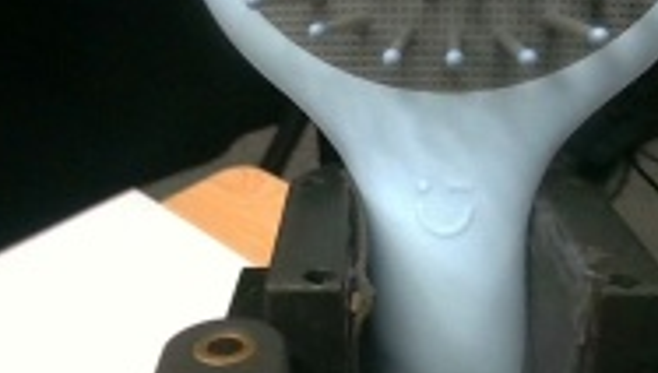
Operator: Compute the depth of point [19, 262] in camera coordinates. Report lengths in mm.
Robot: 506 mm.
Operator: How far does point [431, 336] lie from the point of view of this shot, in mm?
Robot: 89 mm.
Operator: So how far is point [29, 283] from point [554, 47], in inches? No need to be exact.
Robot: 18 in.
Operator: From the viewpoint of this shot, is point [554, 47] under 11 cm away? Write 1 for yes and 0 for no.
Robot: 1
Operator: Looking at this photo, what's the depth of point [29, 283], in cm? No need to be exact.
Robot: 49 cm.
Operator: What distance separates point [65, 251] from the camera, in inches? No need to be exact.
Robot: 20 in.
